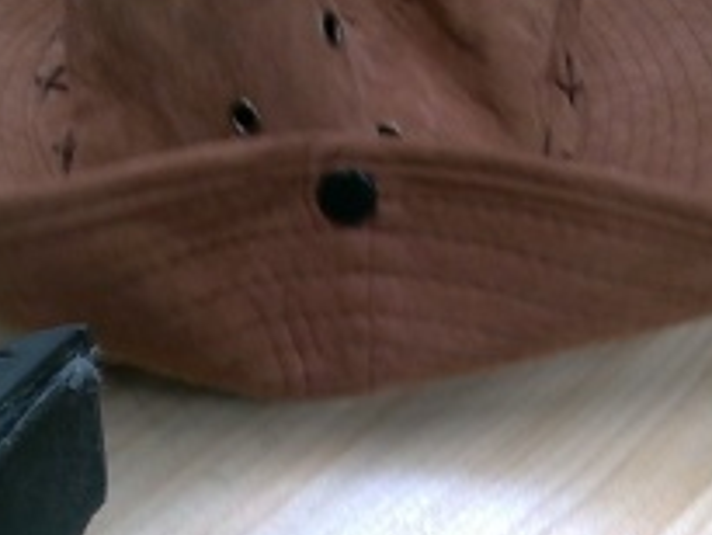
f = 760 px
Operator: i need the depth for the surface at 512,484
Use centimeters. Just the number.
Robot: 19.3
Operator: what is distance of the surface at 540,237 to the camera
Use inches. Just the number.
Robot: 6.4
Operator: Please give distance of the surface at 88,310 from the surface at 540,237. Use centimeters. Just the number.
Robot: 10.1
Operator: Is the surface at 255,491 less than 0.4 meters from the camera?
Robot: yes
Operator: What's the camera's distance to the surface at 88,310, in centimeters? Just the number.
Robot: 16.7
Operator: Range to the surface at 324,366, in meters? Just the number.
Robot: 0.174
